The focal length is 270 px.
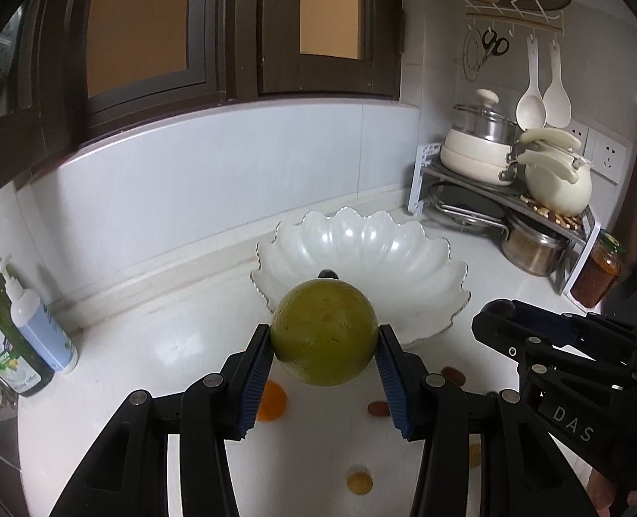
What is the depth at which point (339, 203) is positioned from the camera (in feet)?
1.70

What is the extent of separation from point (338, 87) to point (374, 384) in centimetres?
51.8

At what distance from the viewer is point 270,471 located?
7.29 inches

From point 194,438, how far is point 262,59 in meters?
0.48

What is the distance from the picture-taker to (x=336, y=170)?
477 millimetres

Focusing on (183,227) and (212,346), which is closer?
(212,346)

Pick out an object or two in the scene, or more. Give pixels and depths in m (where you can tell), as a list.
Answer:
- scalloped white bowl [413, 246]: 0.410 m
- white table [154, 349]: 0.291 m
- jar [598, 272]
- large round green fruit [324, 331]: 0.097 m
- pump bottle [38, 324]

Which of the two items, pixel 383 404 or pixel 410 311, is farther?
pixel 410 311

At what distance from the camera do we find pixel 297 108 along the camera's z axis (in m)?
0.37

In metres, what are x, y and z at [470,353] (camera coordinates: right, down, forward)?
(0.197, 0.123, 0.286)

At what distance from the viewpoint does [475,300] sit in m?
0.36

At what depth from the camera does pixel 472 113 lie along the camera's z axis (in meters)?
0.38

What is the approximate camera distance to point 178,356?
0.940 feet

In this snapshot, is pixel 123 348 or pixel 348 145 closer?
pixel 123 348

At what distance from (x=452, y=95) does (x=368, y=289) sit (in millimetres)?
576

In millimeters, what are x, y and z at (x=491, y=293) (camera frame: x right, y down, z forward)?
(289, 59, 374)

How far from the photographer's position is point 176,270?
1.225 feet

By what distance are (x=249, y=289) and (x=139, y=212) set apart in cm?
20.3
